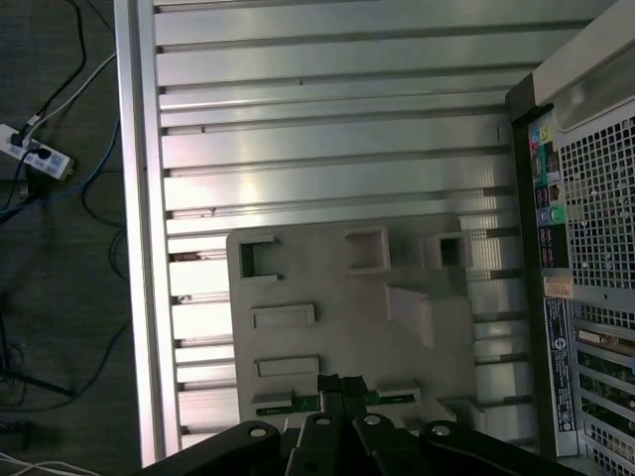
How long would a straight line from the spot at pixel 595,192 to the computer case @ 585,247 be? Roughly is fine.
=> Around 4 cm
Checking: how far is the computer case @ 585,247 from my camera right now? Roughly is fine.
=> Around 29 cm
Which of the spot at pixel 595,192 and the grey fixture plate @ 347,297 is at the front, depth-wise?
=> The spot at pixel 595,192
is the spot at pixel 94,125 behind the spot at pixel 271,88 depth-wise
=> Yes
